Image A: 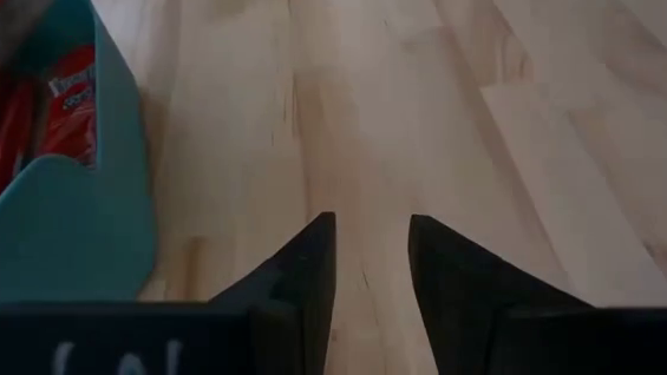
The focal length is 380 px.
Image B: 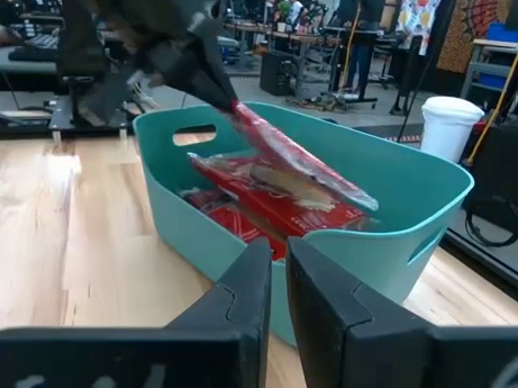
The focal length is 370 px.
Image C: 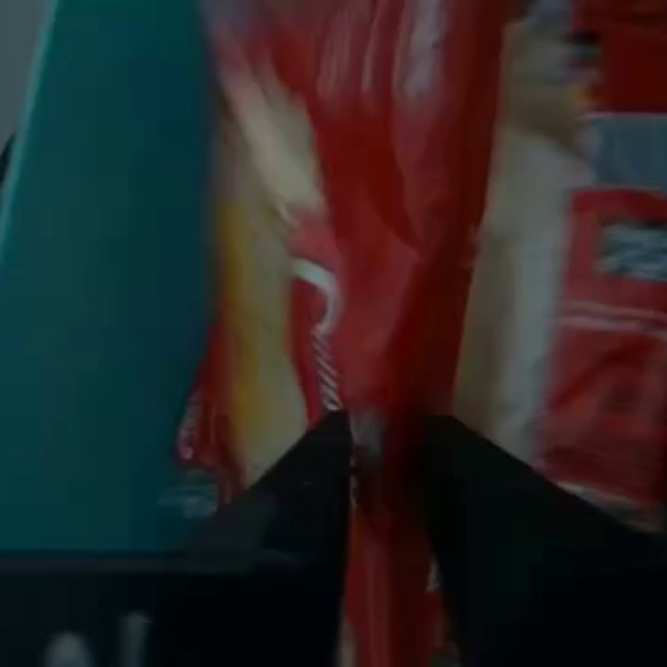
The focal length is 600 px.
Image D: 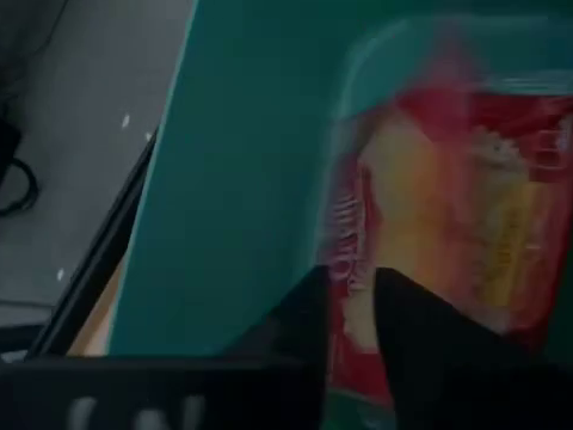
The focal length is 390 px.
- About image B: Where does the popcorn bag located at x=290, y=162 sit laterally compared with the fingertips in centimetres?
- About 2.5 cm right, I think.
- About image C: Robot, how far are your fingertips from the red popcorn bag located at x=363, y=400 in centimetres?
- 1.5 cm, roughly.
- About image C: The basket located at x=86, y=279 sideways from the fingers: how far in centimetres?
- Estimate: 7.8 cm left.
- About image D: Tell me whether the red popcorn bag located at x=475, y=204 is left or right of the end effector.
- The red popcorn bag located at x=475, y=204? right.
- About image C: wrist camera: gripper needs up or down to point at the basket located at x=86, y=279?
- Up in the wrist-cam view.
